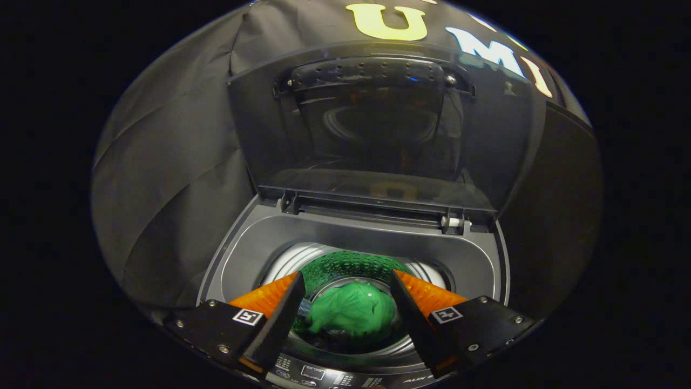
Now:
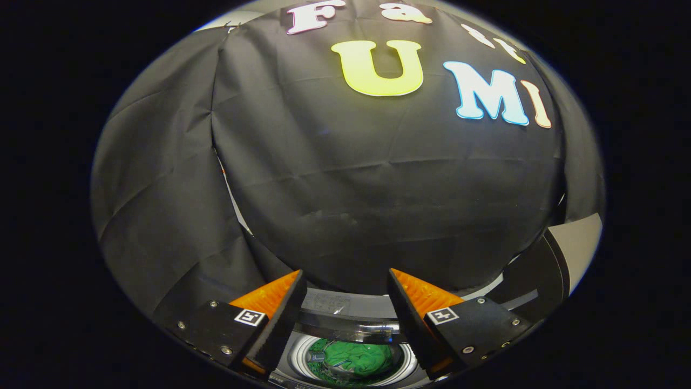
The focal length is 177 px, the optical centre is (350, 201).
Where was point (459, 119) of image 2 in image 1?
[461, 63]
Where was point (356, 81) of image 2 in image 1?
[366, 28]
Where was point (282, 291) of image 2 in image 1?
on the gripper
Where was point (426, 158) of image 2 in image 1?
hidden
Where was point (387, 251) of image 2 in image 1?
hidden
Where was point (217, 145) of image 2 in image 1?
[233, 73]
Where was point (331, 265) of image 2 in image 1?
hidden
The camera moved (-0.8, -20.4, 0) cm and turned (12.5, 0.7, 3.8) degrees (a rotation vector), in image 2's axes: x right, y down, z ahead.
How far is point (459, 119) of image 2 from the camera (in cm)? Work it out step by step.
Same point in image 1: (461, 63)
Lens distortion: too large to triangulate
Depth by eye ~ 48.3 cm
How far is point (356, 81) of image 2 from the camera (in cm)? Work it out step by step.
Same point in image 1: (366, 28)
Lens distortion: too large to triangulate
Depth by eye ~ 47.4 cm
